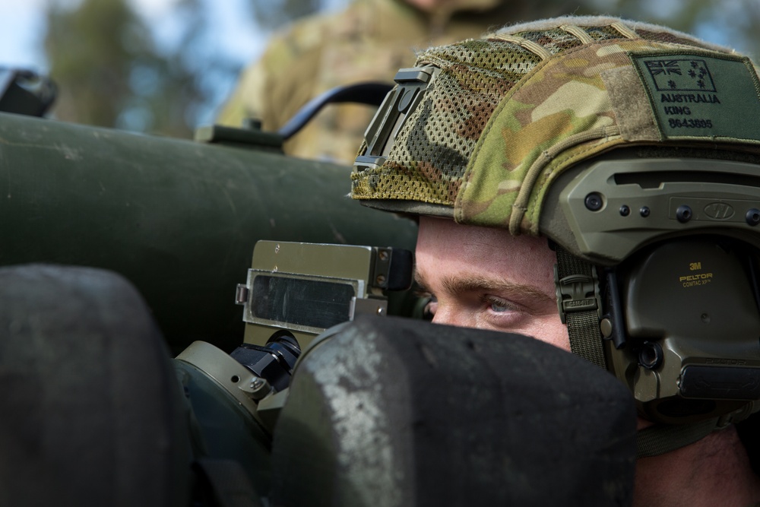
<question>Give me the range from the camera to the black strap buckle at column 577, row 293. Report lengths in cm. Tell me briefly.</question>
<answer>Depth: 79.9 centimeters.</answer>
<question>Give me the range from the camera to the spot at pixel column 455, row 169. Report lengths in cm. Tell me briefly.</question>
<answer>Depth: 81.7 centimeters.</answer>
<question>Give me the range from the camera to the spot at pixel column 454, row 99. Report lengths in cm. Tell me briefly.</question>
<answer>Depth: 83.6 centimeters.</answer>
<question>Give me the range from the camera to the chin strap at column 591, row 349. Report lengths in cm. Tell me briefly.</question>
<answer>Depth: 79.4 centimeters.</answer>
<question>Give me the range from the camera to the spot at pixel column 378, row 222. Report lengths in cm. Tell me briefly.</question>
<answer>Depth: 101.2 centimeters.</answer>
